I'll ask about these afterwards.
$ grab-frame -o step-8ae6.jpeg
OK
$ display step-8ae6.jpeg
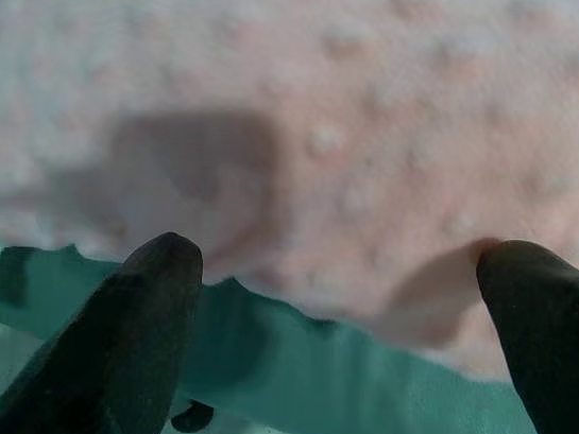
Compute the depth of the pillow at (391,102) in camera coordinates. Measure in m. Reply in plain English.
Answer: Close to 0.089 m.
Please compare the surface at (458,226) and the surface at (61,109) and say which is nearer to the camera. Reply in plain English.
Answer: The surface at (458,226), I think.
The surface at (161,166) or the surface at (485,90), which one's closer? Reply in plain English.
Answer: the surface at (485,90)
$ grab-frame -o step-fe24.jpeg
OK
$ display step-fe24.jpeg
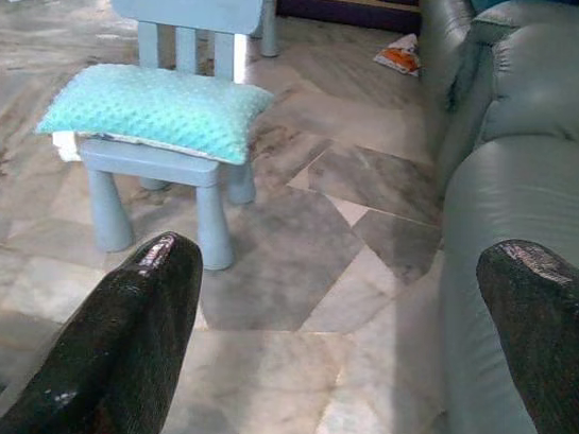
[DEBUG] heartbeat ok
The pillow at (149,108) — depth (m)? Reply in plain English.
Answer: Roughly 0.834 m from the viewpoint.
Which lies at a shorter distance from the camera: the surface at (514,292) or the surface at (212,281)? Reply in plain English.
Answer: The surface at (514,292), I think.
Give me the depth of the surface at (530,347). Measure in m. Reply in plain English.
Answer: The depth is 0.078 m.
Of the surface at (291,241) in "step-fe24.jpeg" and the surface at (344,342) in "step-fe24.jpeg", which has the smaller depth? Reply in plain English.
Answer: Going with the surface at (344,342) in "step-fe24.jpeg".
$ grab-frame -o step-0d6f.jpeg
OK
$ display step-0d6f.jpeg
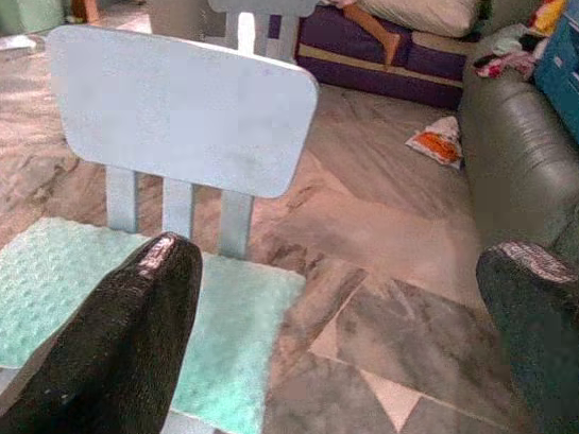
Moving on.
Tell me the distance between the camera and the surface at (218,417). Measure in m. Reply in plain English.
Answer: The depth is 0.470 m.
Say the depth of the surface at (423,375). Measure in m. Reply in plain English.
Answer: It's 0.889 m away.
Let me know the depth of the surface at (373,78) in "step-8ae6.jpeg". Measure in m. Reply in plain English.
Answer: The camera is 0.089 m from the surface at (373,78) in "step-8ae6.jpeg".
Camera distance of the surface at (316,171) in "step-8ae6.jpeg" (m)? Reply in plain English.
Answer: Depth: 0.099 m.
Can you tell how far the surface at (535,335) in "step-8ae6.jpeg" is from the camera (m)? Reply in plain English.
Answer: It's about 0.078 m away.
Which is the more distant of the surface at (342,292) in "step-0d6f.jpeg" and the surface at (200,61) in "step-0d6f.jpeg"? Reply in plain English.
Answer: That would be the surface at (342,292) in "step-0d6f.jpeg".
